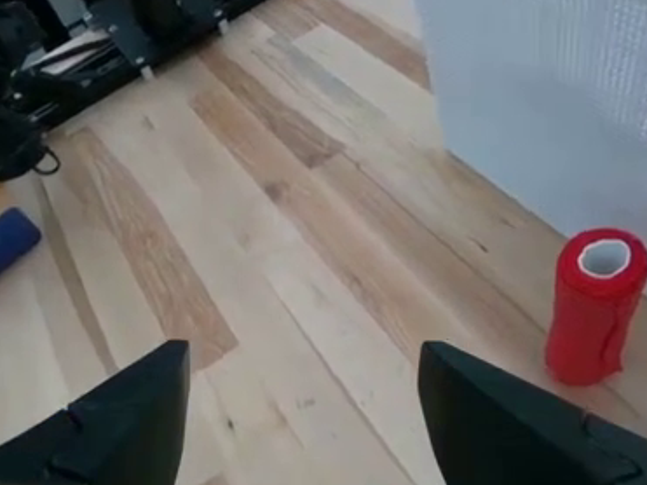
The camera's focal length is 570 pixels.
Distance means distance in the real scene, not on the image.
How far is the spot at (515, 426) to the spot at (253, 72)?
59.5 cm

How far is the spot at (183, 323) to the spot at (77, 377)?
9.5 cm

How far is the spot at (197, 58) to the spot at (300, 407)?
46.2 cm

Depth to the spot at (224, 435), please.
37.0 cm

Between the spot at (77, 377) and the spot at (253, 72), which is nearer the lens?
The spot at (77, 377)

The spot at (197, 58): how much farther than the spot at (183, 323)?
23.6 cm

